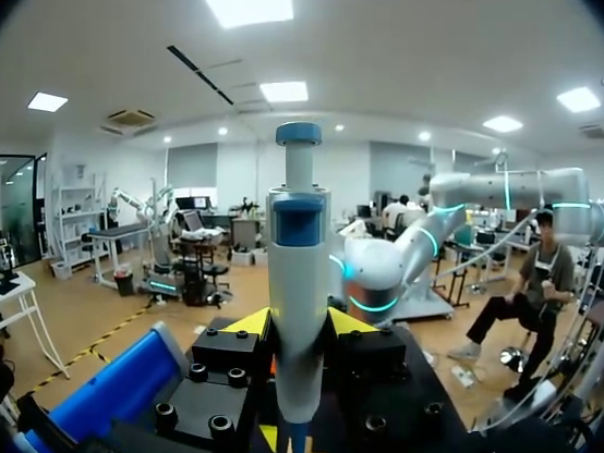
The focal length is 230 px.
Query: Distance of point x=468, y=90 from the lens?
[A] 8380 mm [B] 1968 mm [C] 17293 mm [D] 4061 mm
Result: B
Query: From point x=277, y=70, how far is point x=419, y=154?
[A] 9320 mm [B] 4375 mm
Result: B
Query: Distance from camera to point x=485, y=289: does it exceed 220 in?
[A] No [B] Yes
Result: A
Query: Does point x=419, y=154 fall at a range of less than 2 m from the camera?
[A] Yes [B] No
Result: B
